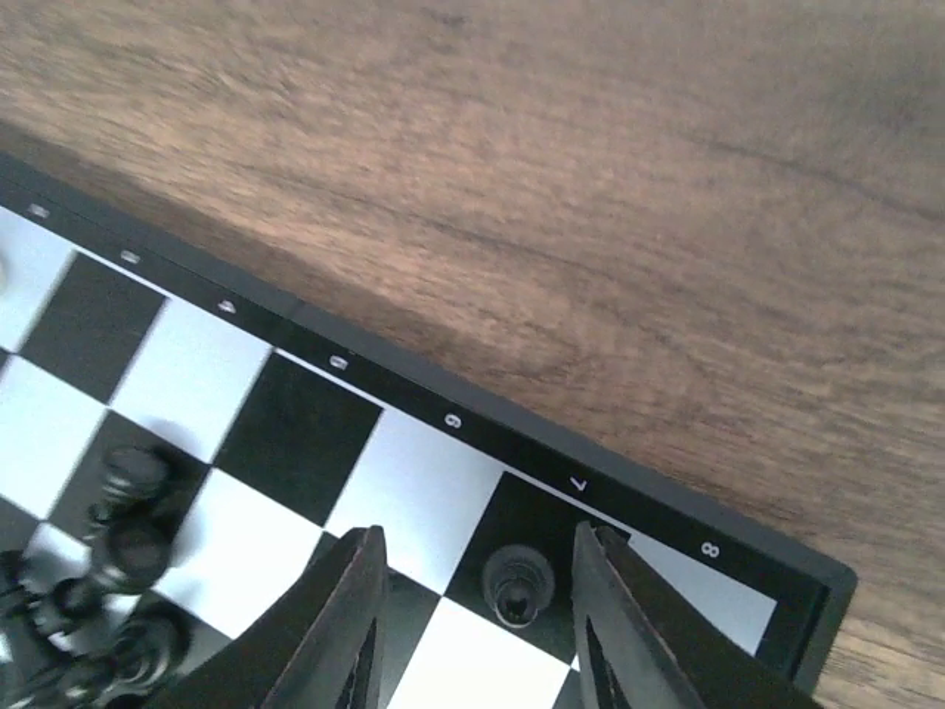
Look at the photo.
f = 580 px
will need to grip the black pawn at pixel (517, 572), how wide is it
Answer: Approx. 1.5 cm.
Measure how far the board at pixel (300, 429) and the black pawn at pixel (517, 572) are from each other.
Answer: Approx. 6.1 cm.
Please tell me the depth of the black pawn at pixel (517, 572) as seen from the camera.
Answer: Approx. 12.2 cm.
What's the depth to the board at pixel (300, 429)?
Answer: Approx. 13.9 cm.
